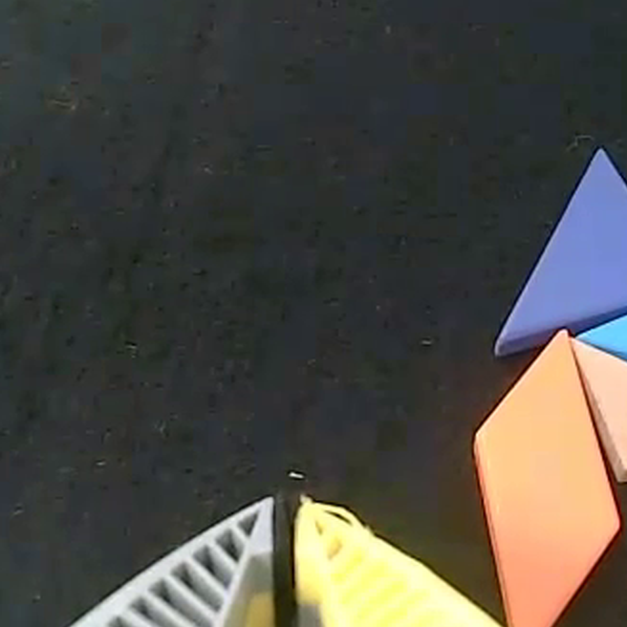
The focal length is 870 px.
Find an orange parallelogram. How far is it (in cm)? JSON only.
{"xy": [547, 496], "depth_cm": 17.2}
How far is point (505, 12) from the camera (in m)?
0.258
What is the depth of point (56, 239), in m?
0.229
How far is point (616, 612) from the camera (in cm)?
16.9
